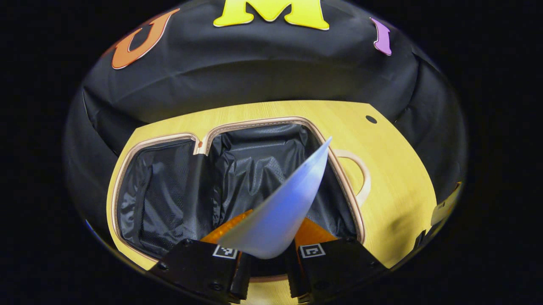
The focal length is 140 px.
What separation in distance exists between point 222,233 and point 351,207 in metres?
0.162

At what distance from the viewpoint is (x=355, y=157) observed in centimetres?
21.4

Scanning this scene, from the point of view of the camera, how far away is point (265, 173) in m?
0.243

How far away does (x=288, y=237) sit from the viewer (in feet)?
0.264

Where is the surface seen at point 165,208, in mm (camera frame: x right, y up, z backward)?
(-167, -98, -148)

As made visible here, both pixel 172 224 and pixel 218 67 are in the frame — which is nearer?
pixel 172 224

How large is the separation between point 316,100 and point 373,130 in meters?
0.249

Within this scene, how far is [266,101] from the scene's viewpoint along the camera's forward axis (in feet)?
1.383

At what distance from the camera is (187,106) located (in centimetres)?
35.5

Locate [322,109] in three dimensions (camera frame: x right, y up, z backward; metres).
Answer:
(0.177, 0.174, -0.416)

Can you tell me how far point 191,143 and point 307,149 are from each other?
0.771ft

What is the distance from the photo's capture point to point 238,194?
214mm

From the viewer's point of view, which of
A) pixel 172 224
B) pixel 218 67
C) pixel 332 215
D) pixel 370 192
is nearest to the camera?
pixel 172 224

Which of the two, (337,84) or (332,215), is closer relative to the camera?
(332,215)

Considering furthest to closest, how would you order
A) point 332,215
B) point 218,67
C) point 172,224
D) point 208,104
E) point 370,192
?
point 208,104 → point 218,67 → point 370,192 → point 332,215 → point 172,224

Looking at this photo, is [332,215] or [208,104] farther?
[208,104]

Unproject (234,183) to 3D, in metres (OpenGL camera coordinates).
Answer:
(-0.065, -0.059, -0.227)

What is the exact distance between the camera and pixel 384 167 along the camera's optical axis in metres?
0.271

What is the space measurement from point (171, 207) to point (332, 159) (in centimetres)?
26.9

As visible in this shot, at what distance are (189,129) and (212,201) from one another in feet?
0.887

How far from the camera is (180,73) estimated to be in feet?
0.827

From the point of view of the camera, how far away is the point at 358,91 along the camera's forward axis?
423 mm

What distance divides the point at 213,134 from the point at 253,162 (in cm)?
9.8
